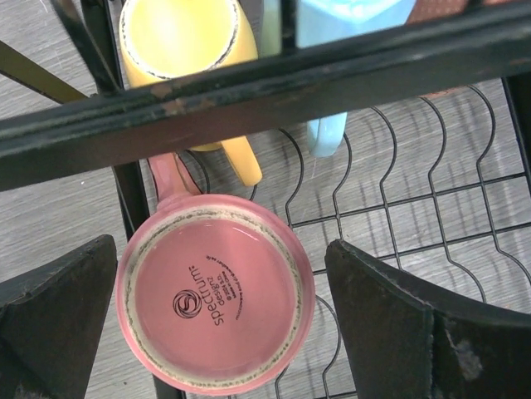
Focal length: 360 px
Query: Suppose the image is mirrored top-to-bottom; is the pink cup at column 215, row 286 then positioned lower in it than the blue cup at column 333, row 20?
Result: no
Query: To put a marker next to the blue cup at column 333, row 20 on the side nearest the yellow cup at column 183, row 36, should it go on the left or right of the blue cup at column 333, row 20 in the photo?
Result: left
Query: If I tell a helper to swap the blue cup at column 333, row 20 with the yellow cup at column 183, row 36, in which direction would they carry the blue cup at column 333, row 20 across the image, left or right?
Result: left
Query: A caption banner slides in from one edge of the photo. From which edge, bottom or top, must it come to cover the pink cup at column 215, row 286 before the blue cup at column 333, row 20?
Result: bottom
